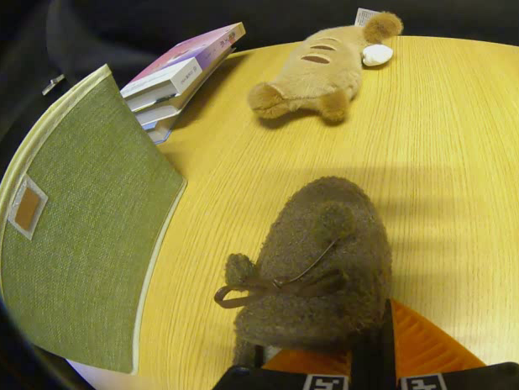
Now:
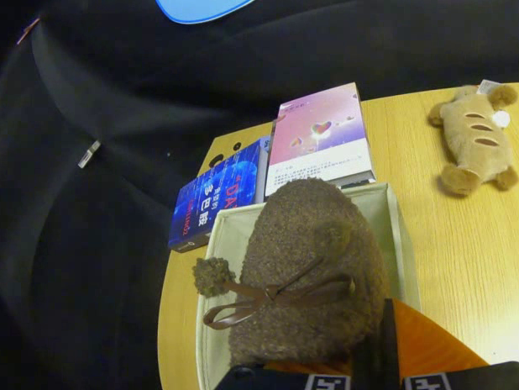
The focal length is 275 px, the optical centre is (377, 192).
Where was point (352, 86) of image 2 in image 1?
[237, 25]
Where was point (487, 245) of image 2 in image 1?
[261, 189]
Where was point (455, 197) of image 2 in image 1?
[265, 125]
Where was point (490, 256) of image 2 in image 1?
[255, 205]
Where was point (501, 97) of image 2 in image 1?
[378, 28]
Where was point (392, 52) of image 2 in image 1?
[303, 1]
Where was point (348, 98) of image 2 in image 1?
[219, 33]
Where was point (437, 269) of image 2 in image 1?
[194, 209]
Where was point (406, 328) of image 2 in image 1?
on the gripper
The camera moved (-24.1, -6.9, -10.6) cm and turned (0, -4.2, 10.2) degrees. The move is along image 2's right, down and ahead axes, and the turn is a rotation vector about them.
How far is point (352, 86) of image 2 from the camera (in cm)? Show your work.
In image 1: (237, 25)
Lens distortion: too large to triangulate
Depth ~ 49.1 cm
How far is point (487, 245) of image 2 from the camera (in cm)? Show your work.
In image 1: (261, 189)
Lens distortion: too large to triangulate
Depth ~ 35.4 cm
